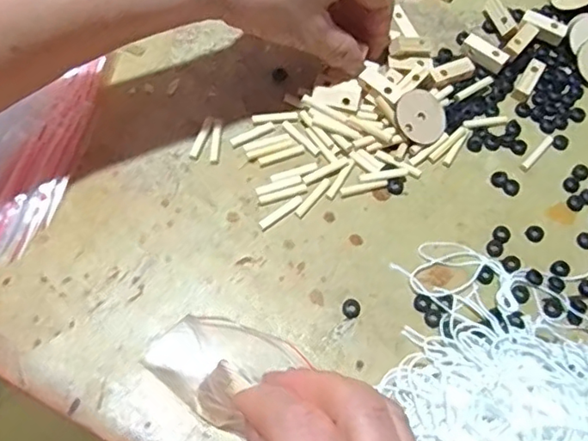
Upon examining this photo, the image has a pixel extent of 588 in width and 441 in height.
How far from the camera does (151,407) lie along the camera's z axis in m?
0.296

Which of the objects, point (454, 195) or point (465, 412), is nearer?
point (465, 412)

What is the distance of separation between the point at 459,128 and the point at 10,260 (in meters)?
0.283

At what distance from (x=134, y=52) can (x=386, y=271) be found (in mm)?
222

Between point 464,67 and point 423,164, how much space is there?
72 millimetres

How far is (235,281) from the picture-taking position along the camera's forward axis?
1.078ft

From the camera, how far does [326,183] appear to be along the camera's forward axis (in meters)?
0.353

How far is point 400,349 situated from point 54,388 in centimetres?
18.4

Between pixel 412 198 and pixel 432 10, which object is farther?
pixel 432 10

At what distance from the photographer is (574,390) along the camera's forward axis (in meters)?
0.283

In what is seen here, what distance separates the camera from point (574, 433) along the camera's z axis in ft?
0.879

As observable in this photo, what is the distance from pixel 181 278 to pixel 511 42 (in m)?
0.267

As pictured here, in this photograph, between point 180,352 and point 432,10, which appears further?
point 432,10

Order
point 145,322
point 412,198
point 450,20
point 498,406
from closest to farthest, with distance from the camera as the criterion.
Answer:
point 498,406, point 145,322, point 412,198, point 450,20

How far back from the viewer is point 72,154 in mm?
345

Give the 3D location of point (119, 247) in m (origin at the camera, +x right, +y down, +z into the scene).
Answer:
(-0.101, 0.015, 0.332)

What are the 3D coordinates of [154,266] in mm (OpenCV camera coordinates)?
(-80, 27, 329)

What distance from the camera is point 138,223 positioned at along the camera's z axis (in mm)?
340

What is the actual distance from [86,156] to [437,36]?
0.825 feet

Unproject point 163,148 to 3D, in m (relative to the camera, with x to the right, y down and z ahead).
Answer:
(-0.082, -0.045, 0.359)

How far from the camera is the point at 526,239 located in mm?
349

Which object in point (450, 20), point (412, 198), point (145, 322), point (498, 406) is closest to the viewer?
point (498, 406)

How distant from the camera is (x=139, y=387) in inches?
11.80
